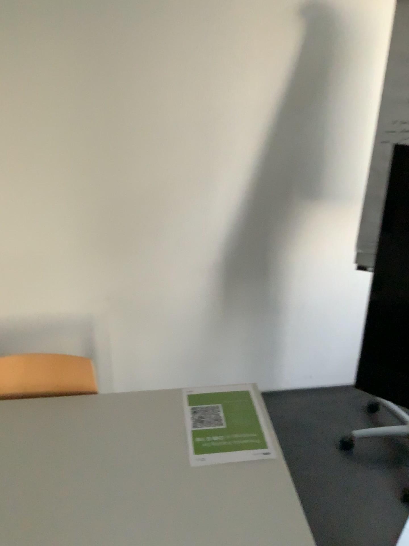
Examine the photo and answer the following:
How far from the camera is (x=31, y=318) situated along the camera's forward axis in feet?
7.01

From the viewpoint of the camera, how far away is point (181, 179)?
2014mm

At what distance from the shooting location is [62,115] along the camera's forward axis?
1835 mm

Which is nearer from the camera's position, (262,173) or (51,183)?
(51,183)

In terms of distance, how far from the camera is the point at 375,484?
1932 mm

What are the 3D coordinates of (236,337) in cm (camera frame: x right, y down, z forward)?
(17, 36, 236)

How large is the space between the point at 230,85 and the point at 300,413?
5.31 ft

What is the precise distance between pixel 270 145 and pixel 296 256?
0.56m

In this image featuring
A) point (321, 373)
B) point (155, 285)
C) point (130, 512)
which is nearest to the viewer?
point (130, 512)

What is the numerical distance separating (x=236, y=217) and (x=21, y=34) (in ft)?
3.72

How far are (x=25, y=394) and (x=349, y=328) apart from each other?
1.72 metres

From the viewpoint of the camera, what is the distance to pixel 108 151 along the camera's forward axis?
1.92 metres

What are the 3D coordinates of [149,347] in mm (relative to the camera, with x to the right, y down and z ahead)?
(-273, 404, 2291)

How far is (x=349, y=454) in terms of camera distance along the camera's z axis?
2.08 metres

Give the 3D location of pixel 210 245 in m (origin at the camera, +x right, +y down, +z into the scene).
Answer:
(0.03, -0.10, 2.15)

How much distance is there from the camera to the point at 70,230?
2012 millimetres

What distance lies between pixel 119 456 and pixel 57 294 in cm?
117

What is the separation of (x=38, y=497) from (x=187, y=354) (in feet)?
4.54

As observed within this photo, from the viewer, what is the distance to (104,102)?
1842mm

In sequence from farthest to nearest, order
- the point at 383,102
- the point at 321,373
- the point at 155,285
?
the point at 321,373 > the point at 155,285 > the point at 383,102

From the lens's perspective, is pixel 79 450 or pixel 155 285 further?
pixel 155 285

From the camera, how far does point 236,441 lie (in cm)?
115

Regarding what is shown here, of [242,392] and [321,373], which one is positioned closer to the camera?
[242,392]
